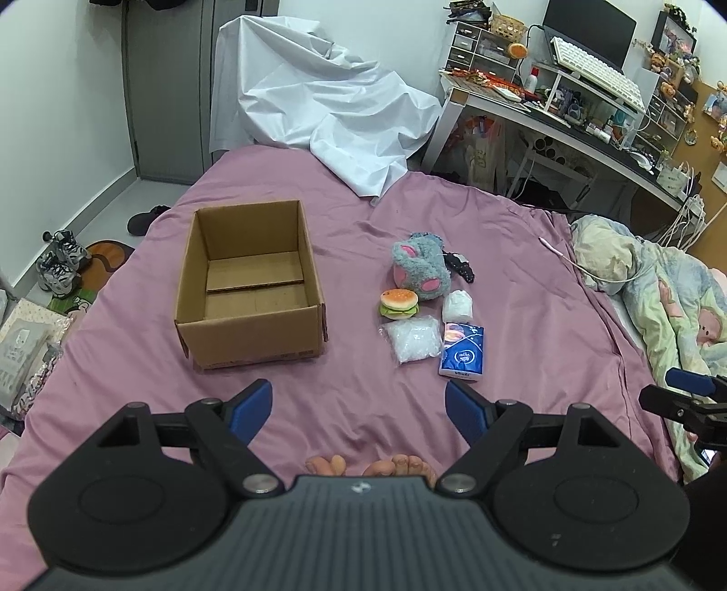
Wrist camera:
> does the cluttered desk at (568, 105) exceed 400 millimeters in distance from the camera
Reply YES or NO.
YES
> Say which is nearer to the lens: the pink bed sheet at (345, 400) or the open empty cardboard box at (247, 284).
the pink bed sheet
> Estimate the distance from the camera to the spot at pixel (475, 57).
about 790 millimeters
> Estimate the distance that separates the open empty cardboard box at (247, 284) and the pink bed sheet at (345, 400).
about 213 millimeters
> Is it the case that the crumpled white sheet at (327, 114) lies farther from the camera than the grey-blue plush at (420, 268)? Reply YES or NO.
YES
> What distance separates the spot at pixel (525, 415) from the camera?
about 86 millimeters
> Is the spot at pixel (600, 278) less than 300 millimeters away from where the picture was taken? Reply YES or NO.
NO
> Which is the closer of the two, the spot at pixel (373, 464) or the white wad at (458, 306)?
the spot at pixel (373, 464)
